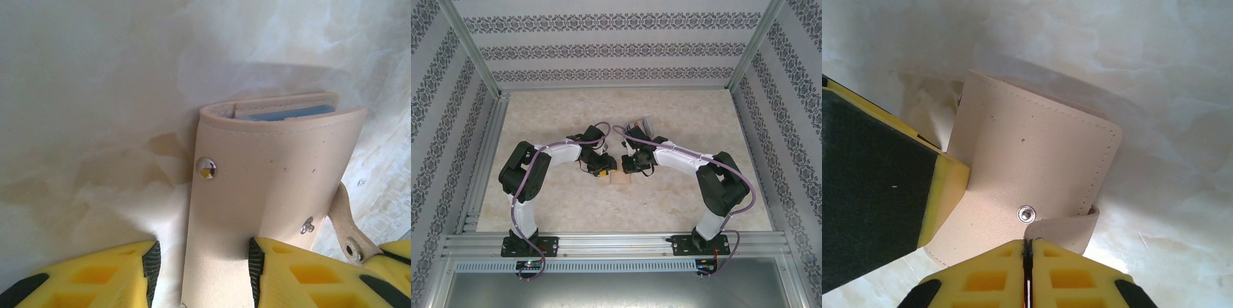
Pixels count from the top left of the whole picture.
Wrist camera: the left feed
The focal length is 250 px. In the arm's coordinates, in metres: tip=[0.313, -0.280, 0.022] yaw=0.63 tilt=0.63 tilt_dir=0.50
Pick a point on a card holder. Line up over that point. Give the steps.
Card holder: pixel (269, 193)
Spot straight below the gripper: (203, 248)
Offset right in the picture: about 0.018 m
Offset up in the picture: about 0.025 m
Picture right, in the arm's axes = (cos(yaw), sin(yaw)) = (cos(0.63), sin(0.63)) = (0.808, 0.589)
Picture up, in the arm's axes = (-sin(yaw), cos(yaw)) = (-0.589, 0.808)
Move = offset right * picture right + offset up * picture up = 0.018 * (0.808, 0.589) + 0.025 * (-0.589, 0.808) = (0.000, 0.031) m
New position = tip + move = (0.313, -0.280) + (0.000, 0.031) = (0.313, -0.249) m
Length of the move = sqrt(0.000^2 + 0.031^2) = 0.031 m
Lined up to begin with (within 0.02 m)? 0.031 >= 0.02, so no
